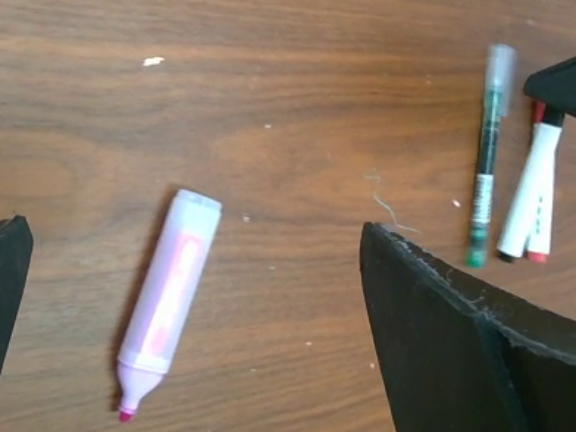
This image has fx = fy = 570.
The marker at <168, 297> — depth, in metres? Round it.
Around 0.25 metres.
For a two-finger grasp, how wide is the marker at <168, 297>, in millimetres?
Somewhere near 23 millimetres.
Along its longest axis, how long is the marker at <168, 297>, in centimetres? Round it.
My estimate is 10 centimetres.
